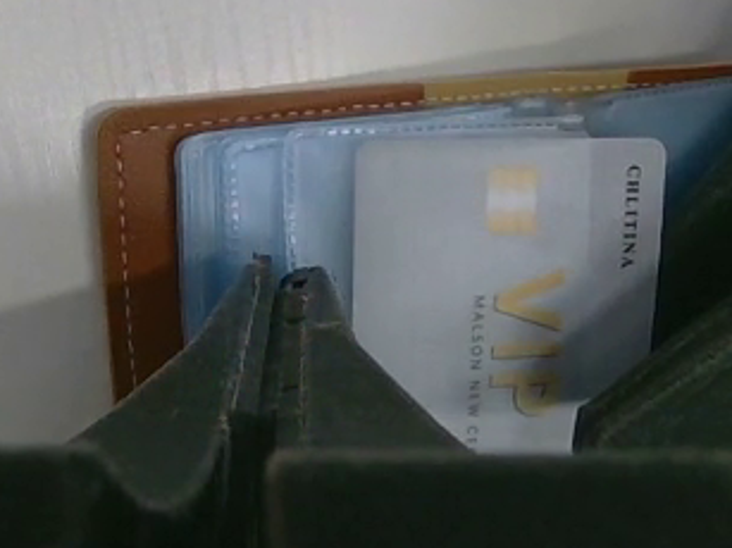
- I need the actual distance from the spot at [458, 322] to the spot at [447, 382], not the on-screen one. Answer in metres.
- around 0.011 m
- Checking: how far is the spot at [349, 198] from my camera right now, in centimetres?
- around 15.2 cm
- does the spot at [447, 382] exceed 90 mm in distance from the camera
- yes
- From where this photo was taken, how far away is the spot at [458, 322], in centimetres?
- around 16.2 cm
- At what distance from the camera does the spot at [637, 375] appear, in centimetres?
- around 14.7 cm
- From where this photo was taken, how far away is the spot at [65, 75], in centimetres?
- around 13.4 cm
